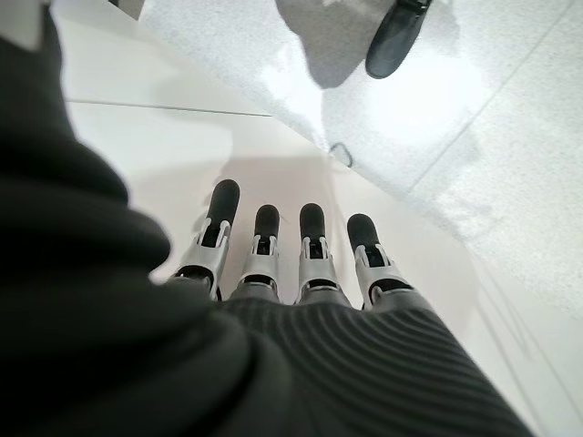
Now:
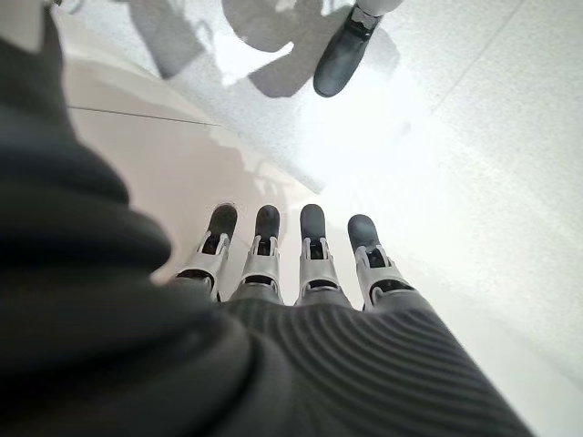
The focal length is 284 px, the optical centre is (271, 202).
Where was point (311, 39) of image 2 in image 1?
[363, 20]
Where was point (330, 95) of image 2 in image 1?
[383, 76]
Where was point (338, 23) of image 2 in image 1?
[391, 0]
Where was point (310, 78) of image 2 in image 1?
[361, 61]
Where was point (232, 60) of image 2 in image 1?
[284, 52]
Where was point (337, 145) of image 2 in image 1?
[391, 127]
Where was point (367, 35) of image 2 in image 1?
[423, 7]
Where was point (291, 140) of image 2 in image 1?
[342, 125]
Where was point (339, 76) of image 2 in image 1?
[393, 55]
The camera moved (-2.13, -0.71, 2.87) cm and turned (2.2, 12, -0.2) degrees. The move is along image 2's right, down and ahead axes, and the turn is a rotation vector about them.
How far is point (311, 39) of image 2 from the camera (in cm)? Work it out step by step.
Same point in image 1: (363, 20)
Lens distortion: too large to triangulate
Estimated depth ≈ 51.8 cm
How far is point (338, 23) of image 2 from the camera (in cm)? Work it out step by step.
Same point in image 1: (391, 0)
Lens distortion: too large to triangulate
Estimated depth ≈ 50.9 cm
